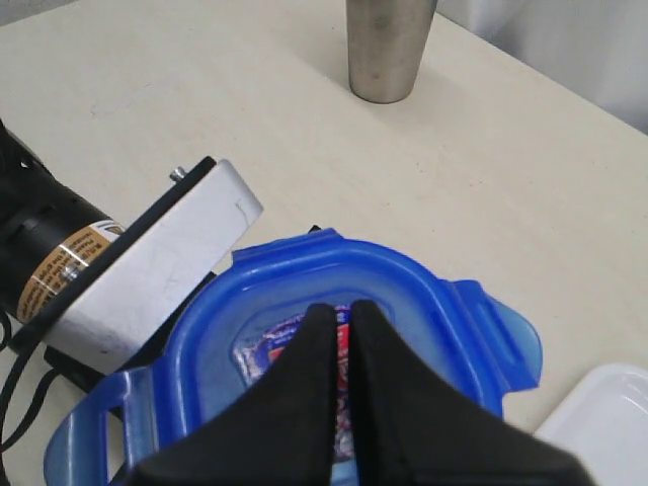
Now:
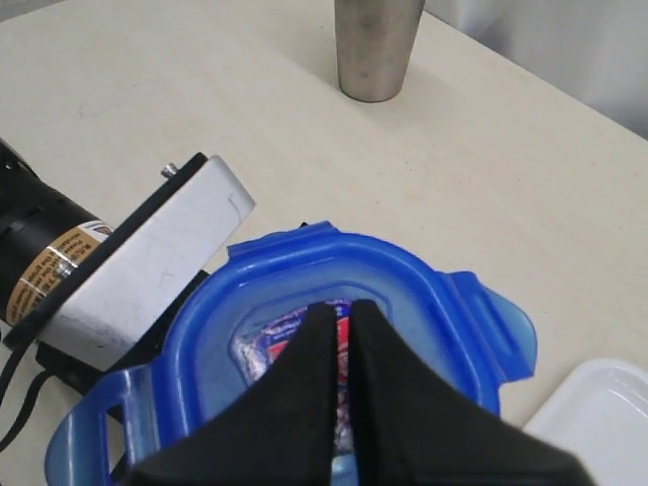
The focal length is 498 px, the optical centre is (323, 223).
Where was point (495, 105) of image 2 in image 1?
[507, 107]
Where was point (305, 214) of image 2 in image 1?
[315, 216]
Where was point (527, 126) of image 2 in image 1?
[539, 128]
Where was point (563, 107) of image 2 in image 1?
[576, 110]
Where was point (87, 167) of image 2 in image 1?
[98, 166]
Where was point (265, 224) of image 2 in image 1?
[275, 224]
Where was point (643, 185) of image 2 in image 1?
out of view
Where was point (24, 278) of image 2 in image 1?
[36, 276]
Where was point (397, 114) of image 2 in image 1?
[408, 116]
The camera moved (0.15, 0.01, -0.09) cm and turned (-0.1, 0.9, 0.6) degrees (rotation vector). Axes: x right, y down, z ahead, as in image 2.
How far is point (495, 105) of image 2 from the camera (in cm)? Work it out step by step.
Same point in image 1: (507, 107)
Lens distortion: small
Without the rotation = (507, 107) rotated by (0.1, -0.9, -0.6) degrees = (497, 105)
Disparity in x = 497 − 495 = 2 px, too small to triangulate
Estimated depth ≈ 47.7 cm
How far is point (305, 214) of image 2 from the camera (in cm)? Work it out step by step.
Same point in image 1: (315, 216)
Lens distortion: small
Without the rotation = (315, 216) rotated by (0.1, -0.9, -0.6) degrees = (307, 215)
Disparity in x = 307 − 305 = 2 px, too small to triangulate
Estimated depth ≈ 38.9 cm
